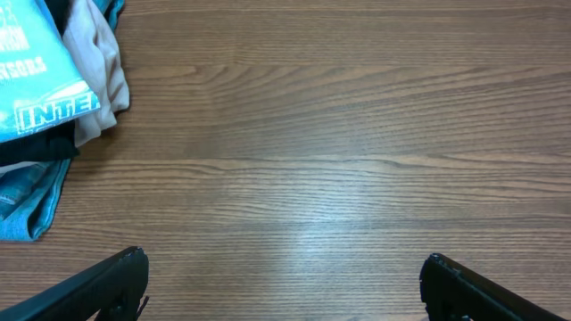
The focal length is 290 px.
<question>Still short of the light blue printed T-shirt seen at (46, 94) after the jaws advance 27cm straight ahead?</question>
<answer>No</answer>
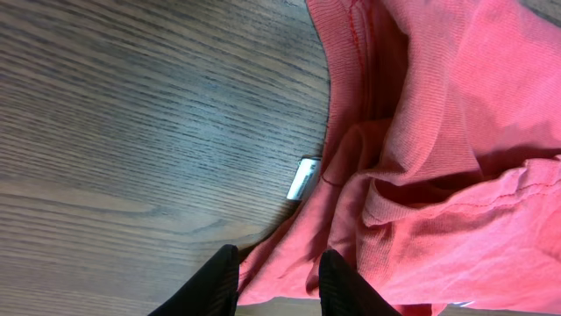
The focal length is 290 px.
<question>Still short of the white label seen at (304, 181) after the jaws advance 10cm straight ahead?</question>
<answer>No</answer>
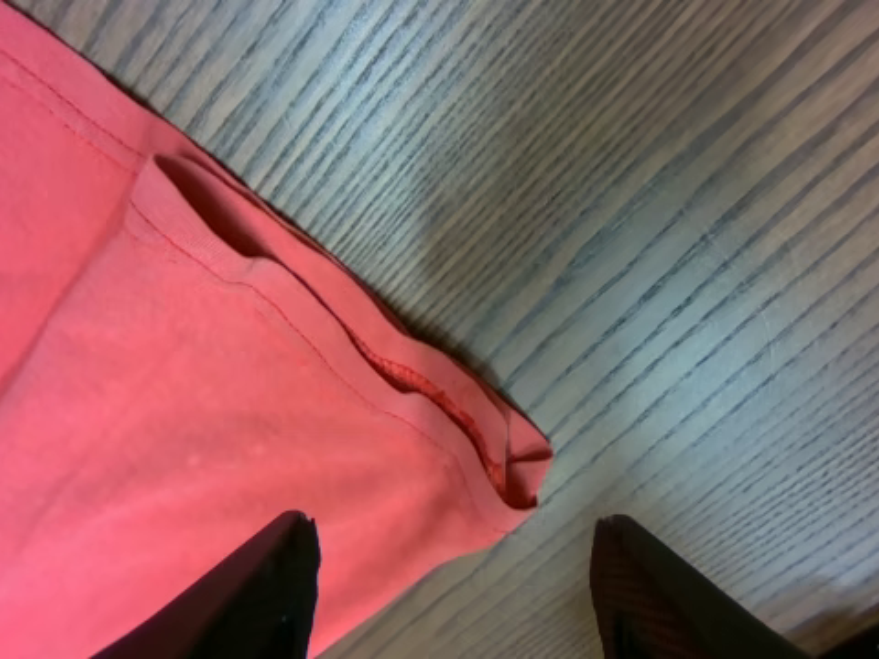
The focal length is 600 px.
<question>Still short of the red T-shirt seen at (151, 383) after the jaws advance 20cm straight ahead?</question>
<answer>No</answer>
